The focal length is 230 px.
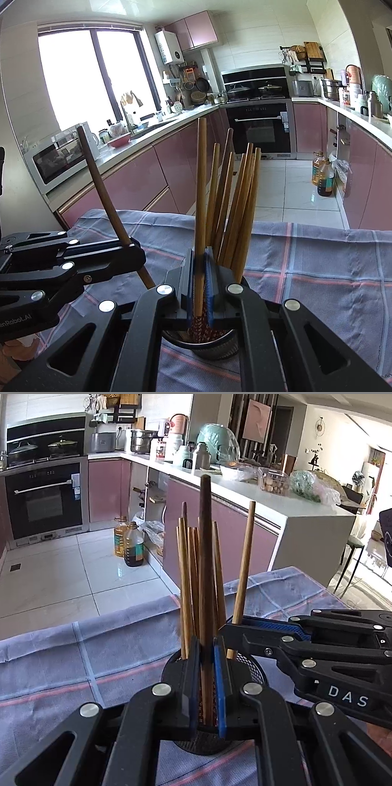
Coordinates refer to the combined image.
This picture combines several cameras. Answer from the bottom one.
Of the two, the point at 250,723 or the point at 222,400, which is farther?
the point at 222,400

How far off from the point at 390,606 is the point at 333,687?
3177 mm

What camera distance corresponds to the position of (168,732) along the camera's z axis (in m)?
0.07

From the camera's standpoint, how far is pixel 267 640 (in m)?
0.14

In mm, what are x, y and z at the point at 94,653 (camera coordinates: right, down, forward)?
(-142, 89, 298)

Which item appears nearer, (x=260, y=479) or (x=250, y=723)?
(x=250, y=723)

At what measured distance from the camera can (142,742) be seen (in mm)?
55

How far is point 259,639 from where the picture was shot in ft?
0.48

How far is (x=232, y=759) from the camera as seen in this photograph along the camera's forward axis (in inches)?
8.14

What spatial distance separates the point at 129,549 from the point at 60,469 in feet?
3.43

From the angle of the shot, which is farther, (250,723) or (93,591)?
(93,591)

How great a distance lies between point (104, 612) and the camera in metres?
1.36

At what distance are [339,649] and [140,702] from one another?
110 mm

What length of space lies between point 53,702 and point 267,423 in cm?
415.9

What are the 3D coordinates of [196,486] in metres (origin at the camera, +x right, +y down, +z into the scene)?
(0.002, -0.480, 1.010)

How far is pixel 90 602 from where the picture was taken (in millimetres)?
1408

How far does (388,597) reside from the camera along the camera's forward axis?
2362mm
